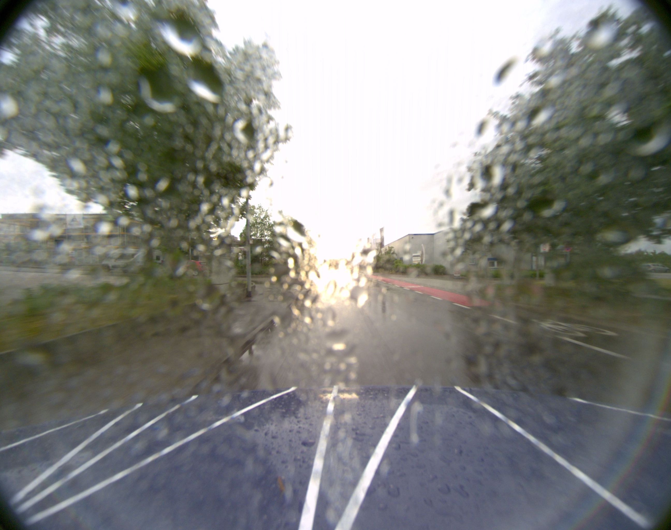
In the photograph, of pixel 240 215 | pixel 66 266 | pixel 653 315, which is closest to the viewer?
pixel 653 315

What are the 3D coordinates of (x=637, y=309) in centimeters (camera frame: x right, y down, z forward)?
(794, 110, 621)

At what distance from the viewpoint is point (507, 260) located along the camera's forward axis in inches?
1155

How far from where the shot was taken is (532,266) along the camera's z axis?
29223 millimetres

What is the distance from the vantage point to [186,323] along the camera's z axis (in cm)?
590

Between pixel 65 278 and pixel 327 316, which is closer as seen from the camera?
pixel 327 316

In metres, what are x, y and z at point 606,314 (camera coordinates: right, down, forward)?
(6.71, 1.15, 5.85)

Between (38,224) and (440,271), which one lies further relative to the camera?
(38,224)

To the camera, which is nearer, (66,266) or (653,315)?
(653,315)

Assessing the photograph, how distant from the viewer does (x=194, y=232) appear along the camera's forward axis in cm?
1182

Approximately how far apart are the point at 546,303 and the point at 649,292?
211cm

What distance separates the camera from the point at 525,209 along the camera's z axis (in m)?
7.81

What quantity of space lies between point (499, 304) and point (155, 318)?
406 inches

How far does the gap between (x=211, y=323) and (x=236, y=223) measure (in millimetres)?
7478

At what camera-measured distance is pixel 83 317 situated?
14.6ft

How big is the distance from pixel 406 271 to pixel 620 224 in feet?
77.4

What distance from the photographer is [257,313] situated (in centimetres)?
773

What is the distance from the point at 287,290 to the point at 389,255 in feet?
75.7

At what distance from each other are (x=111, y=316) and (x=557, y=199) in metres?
10.5

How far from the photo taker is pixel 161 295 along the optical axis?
6592mm

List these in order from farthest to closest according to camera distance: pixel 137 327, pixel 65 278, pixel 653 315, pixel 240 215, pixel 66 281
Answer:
pixel 65 278 > pixel 66 281 > pixel 240 215 > pixel 653 315 > pixel 137 327

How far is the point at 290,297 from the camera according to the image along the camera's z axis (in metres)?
11.4

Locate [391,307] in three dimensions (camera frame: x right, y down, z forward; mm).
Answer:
(1958, 1432, 8472)
